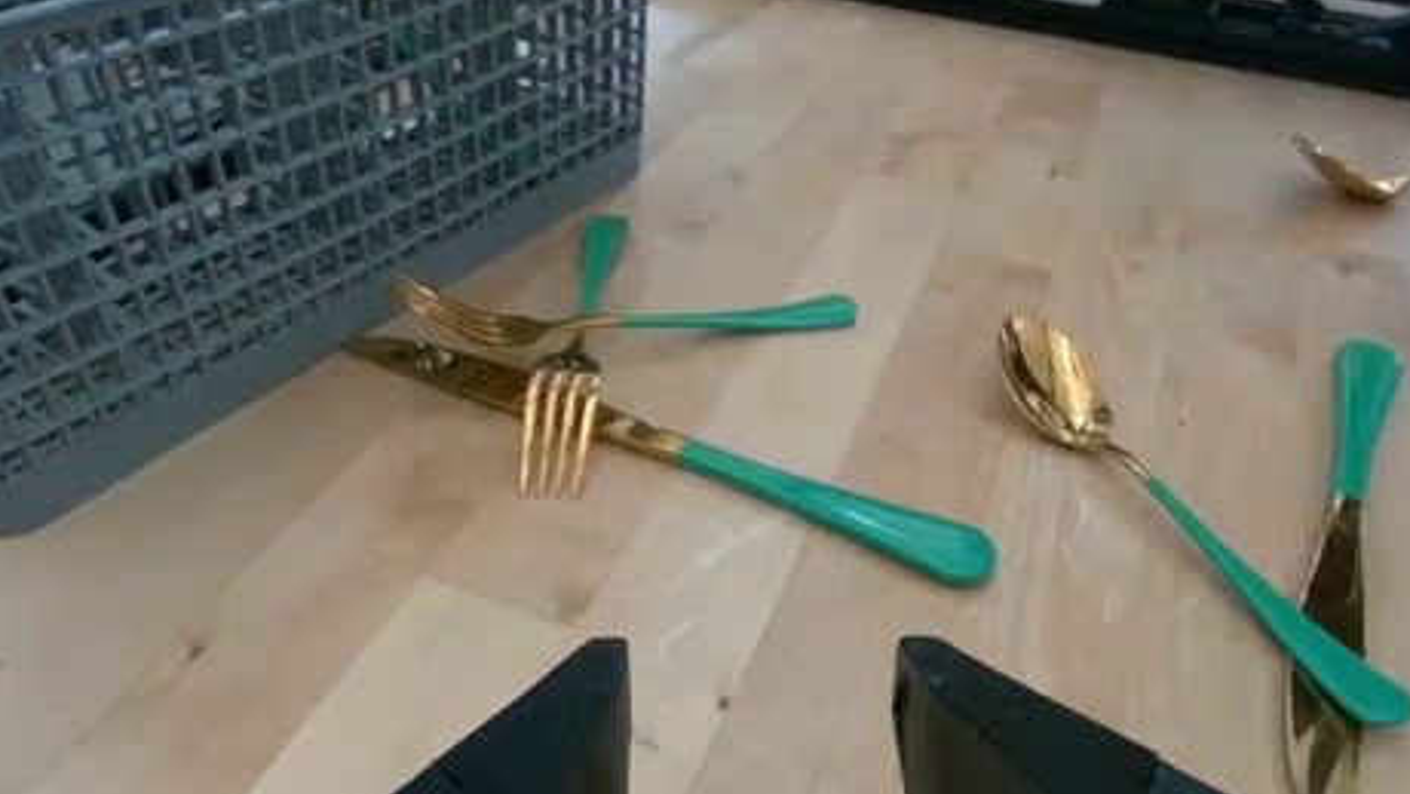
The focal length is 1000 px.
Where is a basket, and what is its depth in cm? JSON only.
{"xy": [78, 179], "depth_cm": 25.9}
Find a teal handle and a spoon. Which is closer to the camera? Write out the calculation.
Teal handle: pixel (914, 538), depth ~ 28.6 cm
Spoon: pixel (1049, 384), depth ~ 32.9 cm
Depths: 28.6 < 32.9
Closer: teal handle
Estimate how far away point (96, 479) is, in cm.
29.6
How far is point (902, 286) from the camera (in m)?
0.391
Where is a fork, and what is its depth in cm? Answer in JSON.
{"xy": [498, 329], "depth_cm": 34.1}
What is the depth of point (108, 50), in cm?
24.7
